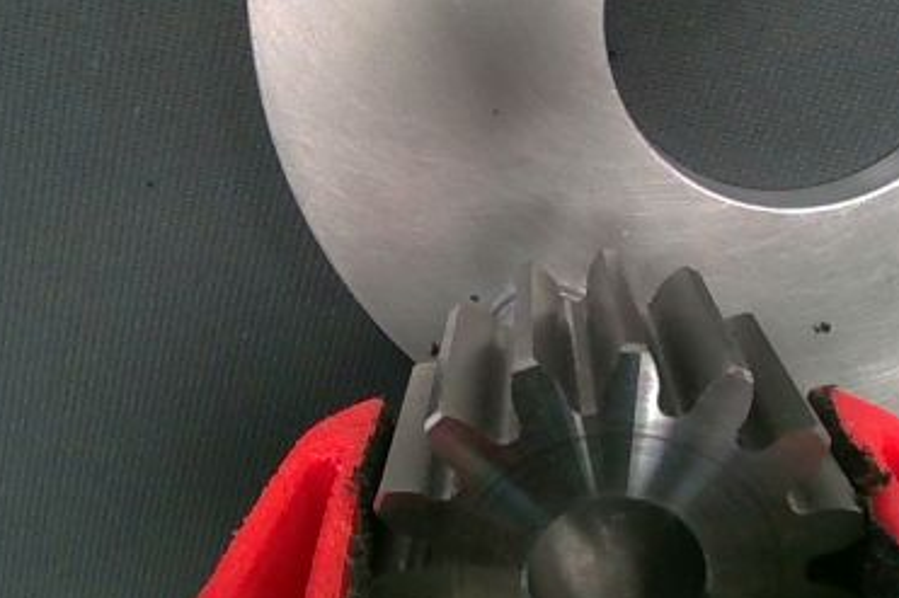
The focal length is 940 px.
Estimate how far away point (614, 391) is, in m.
0.076
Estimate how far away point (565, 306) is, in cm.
9.4
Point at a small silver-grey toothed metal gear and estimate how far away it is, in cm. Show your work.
Pixel: (611, 538)
Opposite edges: (387, 464), (809, 564)
Size in the image = sqrt((809 - 387)^2 + (564 - 464)^2) = 434 px
True size ≈ 3.7 cm
Distance from the camera = focal length * true size / size in the image = 940 * 3.7 / 434 = 8.0 cm
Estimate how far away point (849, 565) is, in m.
0.081
